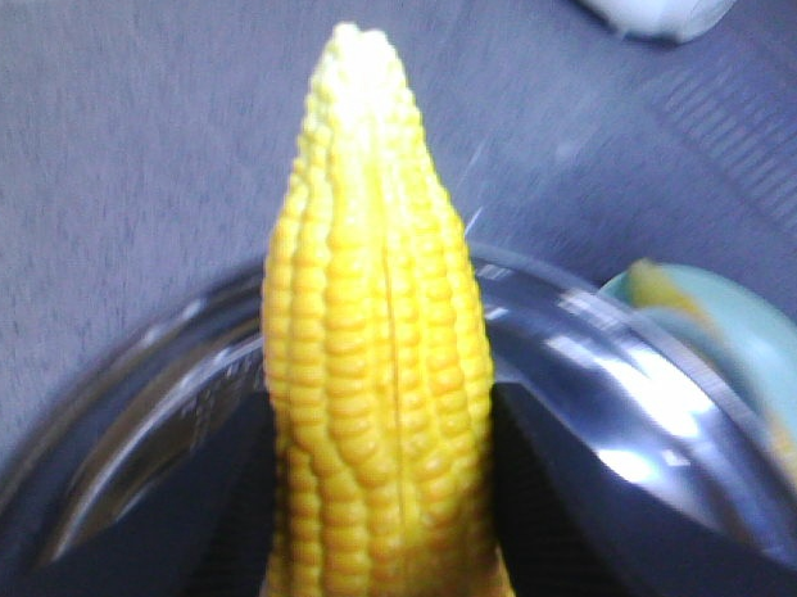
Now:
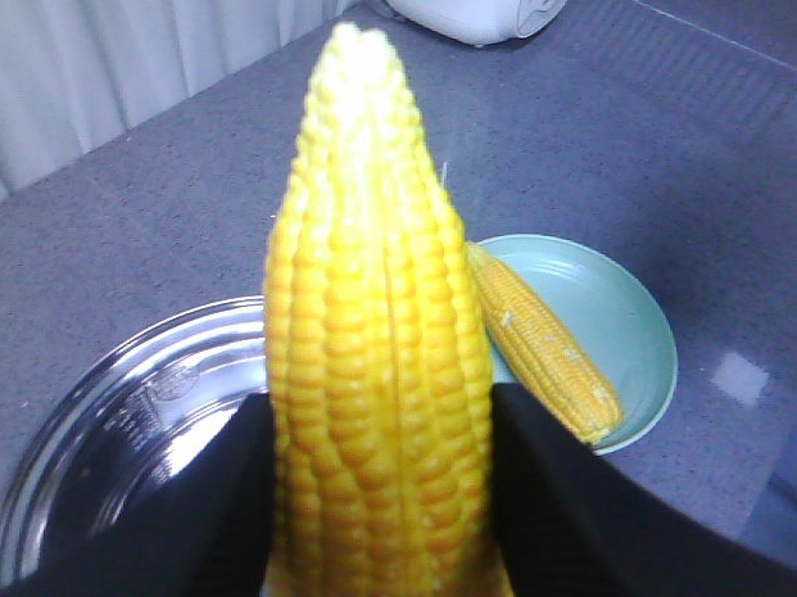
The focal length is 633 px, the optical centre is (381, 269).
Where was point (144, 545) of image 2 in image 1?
on the gripper
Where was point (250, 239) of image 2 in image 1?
[143, 202]
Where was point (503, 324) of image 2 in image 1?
hidden
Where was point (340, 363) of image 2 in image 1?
moved
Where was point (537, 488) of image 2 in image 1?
on the gripper
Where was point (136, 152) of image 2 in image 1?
out of view
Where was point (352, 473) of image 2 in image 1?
moved
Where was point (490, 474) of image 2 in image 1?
on the gripper
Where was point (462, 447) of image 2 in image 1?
moved
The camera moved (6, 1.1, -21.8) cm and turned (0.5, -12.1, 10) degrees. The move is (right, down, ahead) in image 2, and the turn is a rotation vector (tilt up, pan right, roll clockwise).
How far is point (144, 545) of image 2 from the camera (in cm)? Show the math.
In image 1: it moves with the camera, so can't triangulate
Depth ≈ 7.3 cm
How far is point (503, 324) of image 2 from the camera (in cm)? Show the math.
In image 1: hidden, so can't triangulate
Depth ≈ 45.5 cm
